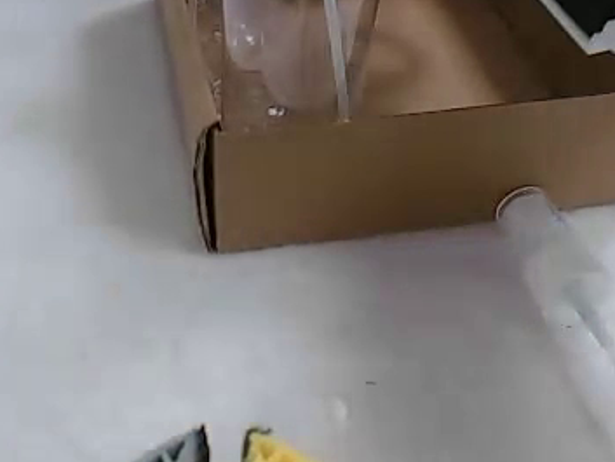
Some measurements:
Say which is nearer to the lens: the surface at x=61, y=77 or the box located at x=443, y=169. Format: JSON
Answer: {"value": "box located at x=443, y=169"}
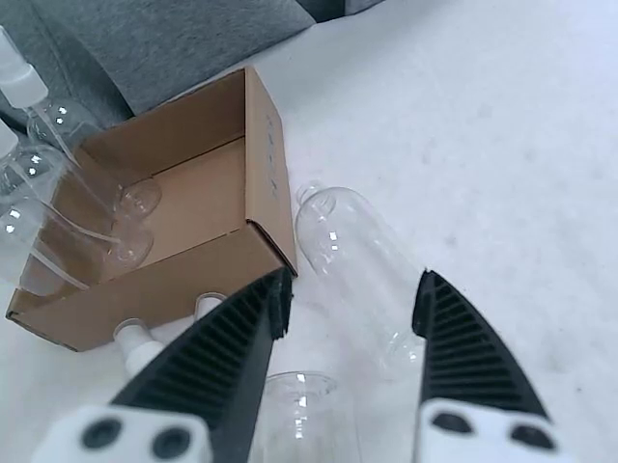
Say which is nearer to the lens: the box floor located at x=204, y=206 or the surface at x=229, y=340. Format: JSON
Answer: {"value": "surface at x=229, y=340"}
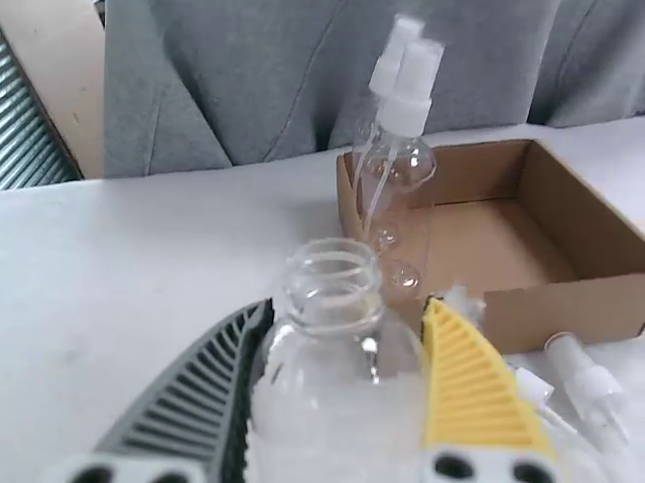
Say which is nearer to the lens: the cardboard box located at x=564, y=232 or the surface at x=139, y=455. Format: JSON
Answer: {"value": "surface at x=139, y=455"}
